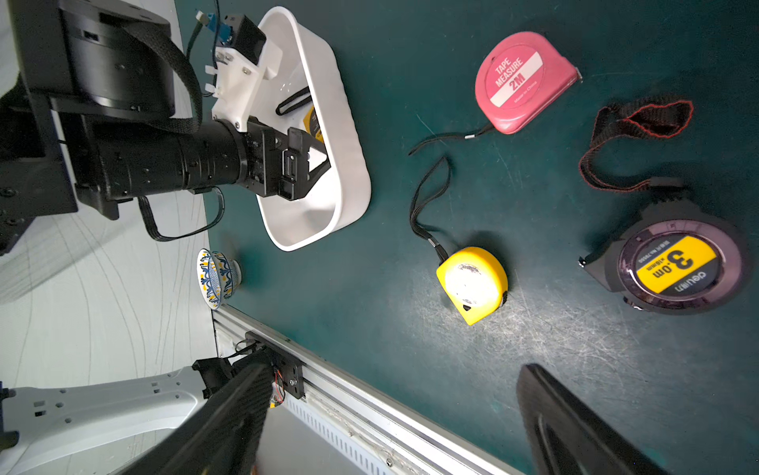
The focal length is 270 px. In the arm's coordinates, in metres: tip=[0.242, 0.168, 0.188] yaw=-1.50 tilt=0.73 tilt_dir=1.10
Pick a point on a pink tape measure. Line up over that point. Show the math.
Pink tape measure: pixel (525, 75)
Going straight down, the gripper lands at: (516, 274)
Offset right in the picture ≈ 0.003 m
Offset up in the picture ≈ 0.148 m
Picture right, in the arm's axes = (cos(yaw), sin(yaw)) = (cos(-1.50), sin(-1.50)) = (0.071, -0.997)
Picture up, in the arm's axes = (-sin(yaw), cos(yaw)) = (0.997, 0.071)
Move = offset right * picture right + offset up * picture up = 0.003 * (0.071, -0.997) + 0.148 * (0.997, 0.071) = (0.148, 0.008) m
Target = tip + move = (0.242, 0.168) + (0.148, 0.008) = (0.390, 0.176) m
Distance to move = sqrt(0.148^2 + 0.008^2) = 0.148 m
Lined up before the move (within 0.02 m)? 0.148 >= 0.02, so no
